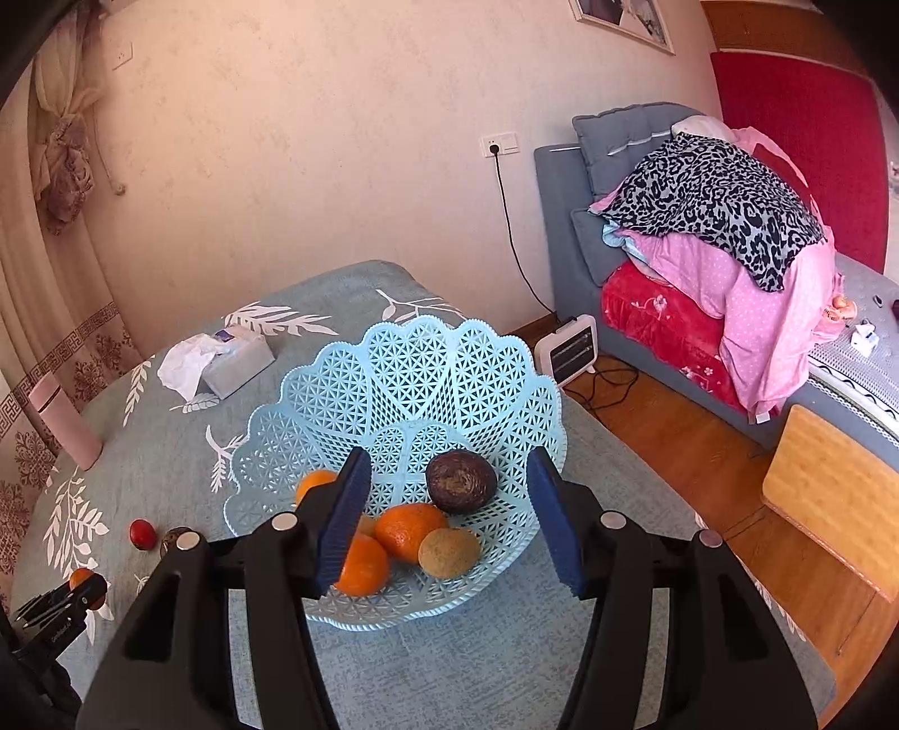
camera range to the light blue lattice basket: 268 millimeters
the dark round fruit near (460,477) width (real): 39 millimeters
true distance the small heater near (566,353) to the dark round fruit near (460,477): 1180 millimeters
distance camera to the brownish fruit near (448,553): 139 millimeters
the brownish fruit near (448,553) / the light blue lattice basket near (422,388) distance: 146 millimeters
